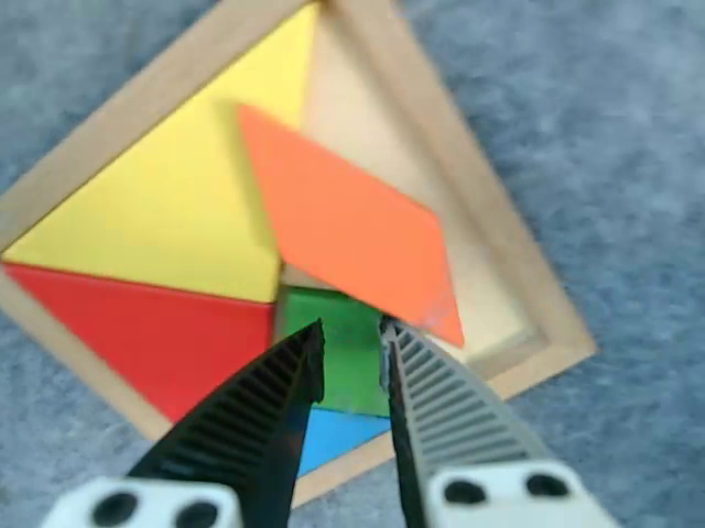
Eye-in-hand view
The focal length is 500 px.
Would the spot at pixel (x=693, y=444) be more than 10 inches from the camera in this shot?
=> No.
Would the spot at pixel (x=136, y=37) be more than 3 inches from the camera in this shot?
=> Yes.
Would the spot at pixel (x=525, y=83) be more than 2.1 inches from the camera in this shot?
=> Yes.
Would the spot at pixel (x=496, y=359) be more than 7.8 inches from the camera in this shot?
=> No.
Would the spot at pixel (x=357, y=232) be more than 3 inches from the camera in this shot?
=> Yes.
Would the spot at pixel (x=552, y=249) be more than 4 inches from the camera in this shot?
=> Yes.
